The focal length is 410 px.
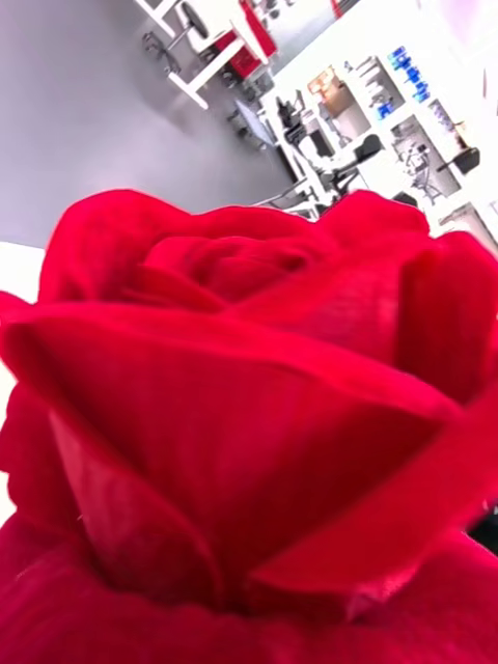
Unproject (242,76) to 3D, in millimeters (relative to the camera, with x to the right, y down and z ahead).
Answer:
(-60, -3386, 5328)

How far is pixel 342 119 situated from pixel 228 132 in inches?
68.71

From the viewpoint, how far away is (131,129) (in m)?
2.69

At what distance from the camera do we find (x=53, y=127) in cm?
203.4

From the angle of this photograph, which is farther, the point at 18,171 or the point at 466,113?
the point at 466,113

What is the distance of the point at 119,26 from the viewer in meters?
3.38

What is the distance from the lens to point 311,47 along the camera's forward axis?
17.612ft

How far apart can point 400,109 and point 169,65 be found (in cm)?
300.0

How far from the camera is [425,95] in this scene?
16.503 ft

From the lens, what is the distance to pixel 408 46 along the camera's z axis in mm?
5027

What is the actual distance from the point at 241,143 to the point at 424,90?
8.052 ft

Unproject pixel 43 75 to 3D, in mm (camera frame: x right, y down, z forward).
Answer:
(-1100, -1391, 2172)

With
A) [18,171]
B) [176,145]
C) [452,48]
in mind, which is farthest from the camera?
[452,48]

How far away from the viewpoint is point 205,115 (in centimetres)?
409.7

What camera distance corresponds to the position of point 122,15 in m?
3.53

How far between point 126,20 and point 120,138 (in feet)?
6.16

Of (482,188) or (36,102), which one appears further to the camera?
(482,188)
